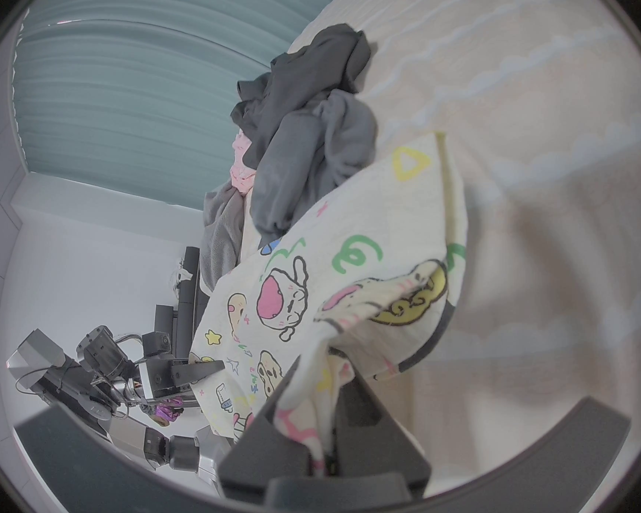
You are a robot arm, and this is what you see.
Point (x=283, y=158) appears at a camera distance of 14cm.
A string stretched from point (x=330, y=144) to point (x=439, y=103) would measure 9cm.
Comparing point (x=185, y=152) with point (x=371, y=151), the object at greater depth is point (x=185, y=152).
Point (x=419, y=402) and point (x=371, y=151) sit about 18cm from each other.
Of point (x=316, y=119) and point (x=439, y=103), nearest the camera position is point (x=439, y=103).
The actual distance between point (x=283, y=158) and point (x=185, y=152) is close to 192cm.
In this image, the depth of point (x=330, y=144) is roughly 13cm.
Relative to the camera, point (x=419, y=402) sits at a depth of 9cm.
